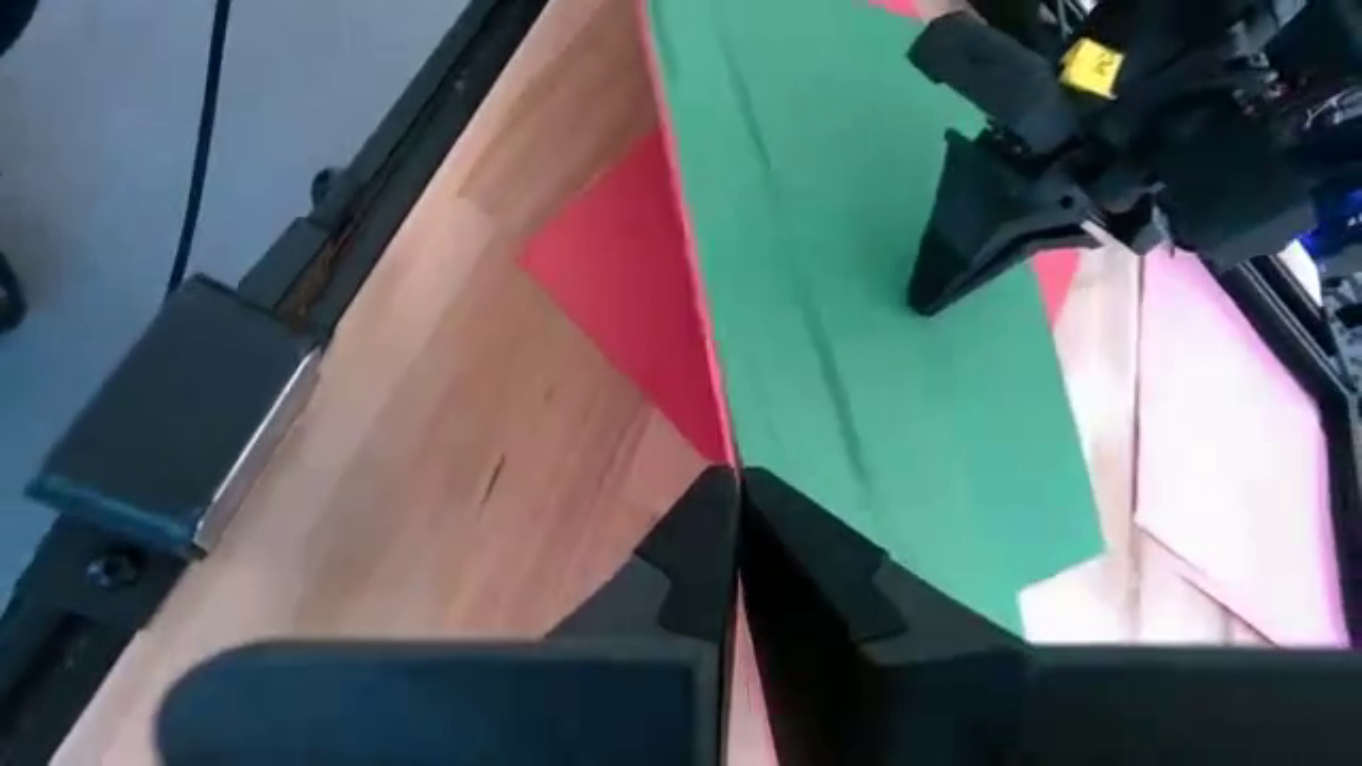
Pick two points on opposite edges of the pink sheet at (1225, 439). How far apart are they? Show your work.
Real span ≈ 26.4 cm
Endpoints: (1207, 273), (1246, 620)
Apparent span = √((1246 - 1207)² + (620 - 273)²) = 349 px
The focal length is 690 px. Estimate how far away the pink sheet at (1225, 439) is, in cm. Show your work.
Depth = focal length · real span / apparent span = 690 · 26.4 / 349 = 52.2 cm
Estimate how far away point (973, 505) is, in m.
0.33
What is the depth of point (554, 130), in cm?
24.5
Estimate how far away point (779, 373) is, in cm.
27.7
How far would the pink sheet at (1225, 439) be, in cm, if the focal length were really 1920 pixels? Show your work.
Depth = focal length · real span / apparent span = 1920 · 26.4 / 349 = 145.2 cm
